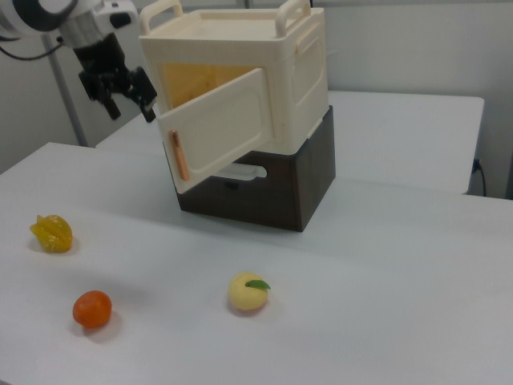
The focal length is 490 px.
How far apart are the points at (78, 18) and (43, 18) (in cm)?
9.0
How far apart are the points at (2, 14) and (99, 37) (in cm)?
15.5
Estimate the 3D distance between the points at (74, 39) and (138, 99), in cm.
14.4
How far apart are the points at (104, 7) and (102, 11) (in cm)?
1.7
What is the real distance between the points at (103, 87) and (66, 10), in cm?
18.3
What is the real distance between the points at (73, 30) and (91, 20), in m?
0.033
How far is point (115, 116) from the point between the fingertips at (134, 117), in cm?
4.4
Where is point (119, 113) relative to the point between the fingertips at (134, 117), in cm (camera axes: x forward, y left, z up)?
2.4, 3.6, 1.2
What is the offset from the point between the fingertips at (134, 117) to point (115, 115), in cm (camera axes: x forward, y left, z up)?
1.5, 4.1, 0.7
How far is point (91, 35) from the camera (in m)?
0.787
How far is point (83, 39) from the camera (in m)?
0.787
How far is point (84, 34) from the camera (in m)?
0.782
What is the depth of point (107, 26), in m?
0.792
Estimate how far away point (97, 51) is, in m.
0.810
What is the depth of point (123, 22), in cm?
80.1
